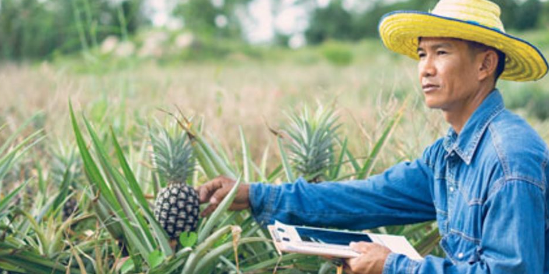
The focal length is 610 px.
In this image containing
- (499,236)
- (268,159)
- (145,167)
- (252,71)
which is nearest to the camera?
(499,236)

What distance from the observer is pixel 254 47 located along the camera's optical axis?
1324 inches

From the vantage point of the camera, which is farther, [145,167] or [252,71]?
[252,71]

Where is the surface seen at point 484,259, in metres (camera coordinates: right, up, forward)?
(0.71, -0.41, 2.04)

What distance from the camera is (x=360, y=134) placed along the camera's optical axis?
196 inches

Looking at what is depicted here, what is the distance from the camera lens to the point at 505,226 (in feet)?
6.57

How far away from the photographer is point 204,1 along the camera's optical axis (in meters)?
40.3

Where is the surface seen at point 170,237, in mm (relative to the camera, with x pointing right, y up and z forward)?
(-481, -466, 2864)

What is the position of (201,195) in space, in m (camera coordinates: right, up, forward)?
(-0.35, -0.28, 2.97)

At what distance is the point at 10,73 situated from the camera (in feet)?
40.7

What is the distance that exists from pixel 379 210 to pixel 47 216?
6.28ft

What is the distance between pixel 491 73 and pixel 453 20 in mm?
341

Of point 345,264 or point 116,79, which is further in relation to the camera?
point 116,79

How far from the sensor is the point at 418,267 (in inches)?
83.9

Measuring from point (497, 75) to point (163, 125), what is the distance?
5.28ft

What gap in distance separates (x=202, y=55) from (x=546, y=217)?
26.0 meters

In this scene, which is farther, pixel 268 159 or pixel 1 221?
pixel 268 159

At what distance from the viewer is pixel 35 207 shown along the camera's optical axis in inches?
141

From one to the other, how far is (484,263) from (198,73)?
13.5m

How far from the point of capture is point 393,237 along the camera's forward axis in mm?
2746

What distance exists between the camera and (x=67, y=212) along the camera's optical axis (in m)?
3.79

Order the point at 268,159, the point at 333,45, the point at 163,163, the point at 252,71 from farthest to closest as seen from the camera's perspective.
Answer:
1. the point at 333,45
2. the point at 252,71
3. the point at 268,159
4. the point at 163,163

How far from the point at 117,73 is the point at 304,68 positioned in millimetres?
11126
